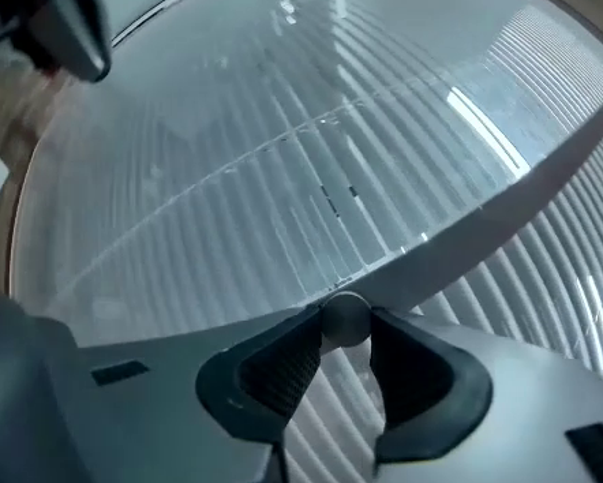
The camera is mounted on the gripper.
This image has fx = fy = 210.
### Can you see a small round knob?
yep

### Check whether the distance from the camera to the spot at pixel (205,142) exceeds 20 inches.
nope

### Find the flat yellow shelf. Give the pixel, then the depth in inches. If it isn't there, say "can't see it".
can't see it

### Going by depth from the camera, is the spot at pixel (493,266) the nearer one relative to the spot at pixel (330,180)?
yep

